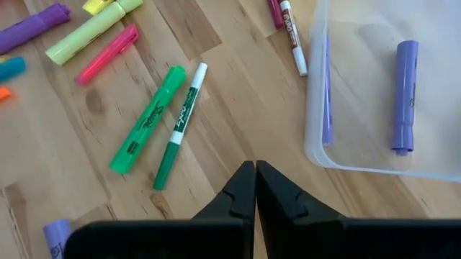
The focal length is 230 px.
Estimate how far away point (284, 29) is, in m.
0.26
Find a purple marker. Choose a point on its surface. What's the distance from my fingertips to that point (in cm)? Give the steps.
Where the fingertips would meet: at (257, 169), depth ~ 10.9 cm
Purple marker: at (405, 97), depth ~ 22.7 cm
Ahead = object depth - fingertip depth = 22.7 - 10.9 = 11.8 cm
Right of the fingertips ~ 15.7 cm
Down from the fingertips ~ -5.0 cm
Total distance = sqrt(ahead**2 + right**2 + down**2) = sqrt(11.8**2 + 15.7**2 + (-5.0)**2) = 20.3 cm
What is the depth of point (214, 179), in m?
0.23
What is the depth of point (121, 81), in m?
0.25
